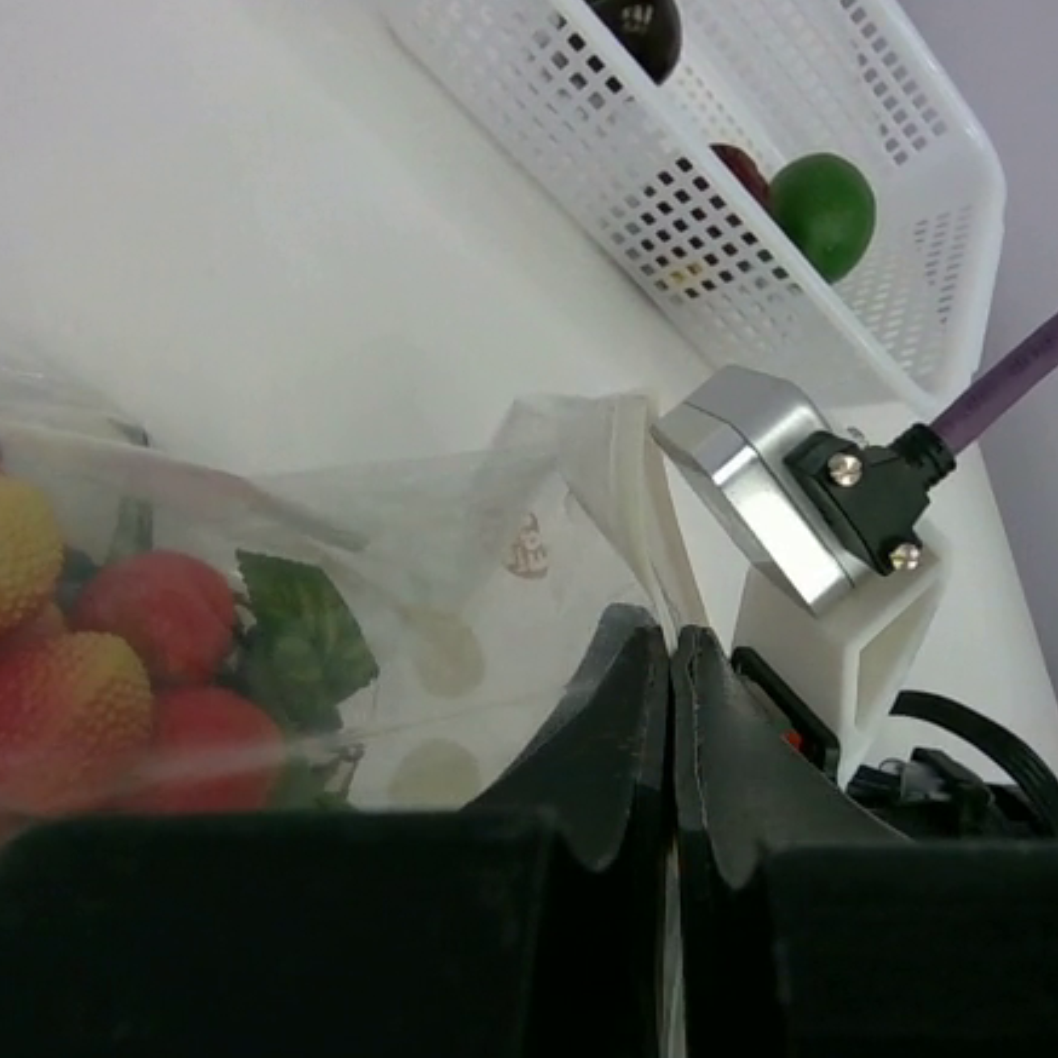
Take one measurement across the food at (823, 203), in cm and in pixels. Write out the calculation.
True size: about 6.4 cm
Opposite edges: (789, 163), (862, 249)
Size in pixels = sqrt((862 - 789)^2 + (249 - 163)^2) = 113 px
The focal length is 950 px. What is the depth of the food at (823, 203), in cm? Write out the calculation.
Depth = focal length * true size / size in pixels = 950 * 6.4 / 113 = 53.8 cm
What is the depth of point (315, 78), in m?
0.39
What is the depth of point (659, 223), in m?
0.43
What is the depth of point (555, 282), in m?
0.45
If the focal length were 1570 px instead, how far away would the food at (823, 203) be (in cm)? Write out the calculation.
Depth = focal length * true size / size in pixels = 1570 * 6.4 / 113 = 88.9 cm
